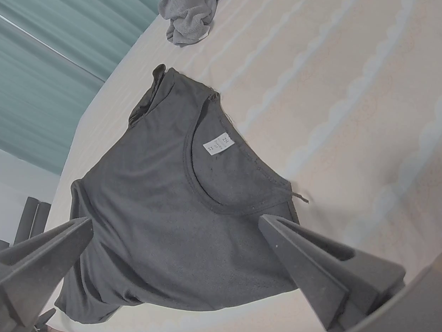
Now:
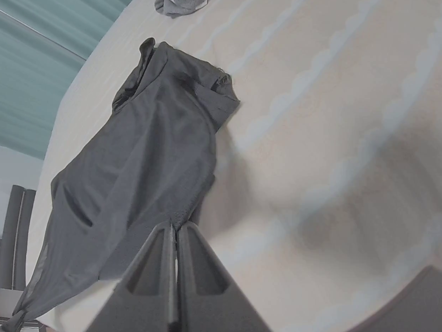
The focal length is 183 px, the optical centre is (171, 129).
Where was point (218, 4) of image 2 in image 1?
[216, 35]
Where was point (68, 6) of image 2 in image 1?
[88, 31]
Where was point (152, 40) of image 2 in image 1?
[163, 66]
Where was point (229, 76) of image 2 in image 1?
[218, 94]
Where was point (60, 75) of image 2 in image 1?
[79, 94]
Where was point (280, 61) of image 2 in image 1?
[256, 81]
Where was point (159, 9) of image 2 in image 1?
[170, 38]
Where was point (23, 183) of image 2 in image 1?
[38, 196]
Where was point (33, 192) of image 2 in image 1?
[47, 204]
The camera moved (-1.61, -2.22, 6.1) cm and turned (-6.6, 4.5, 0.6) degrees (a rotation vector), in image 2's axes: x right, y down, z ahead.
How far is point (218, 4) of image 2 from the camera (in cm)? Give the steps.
In image 1: (216, 35)
Lens distortion: too large to triangulate
Estimated depth ≈ 27.6 cm
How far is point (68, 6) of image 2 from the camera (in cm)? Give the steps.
In image 1: (88, 31)
Lens distortion: too large to triangulate
Estimated depth ≈ 116.1 cm
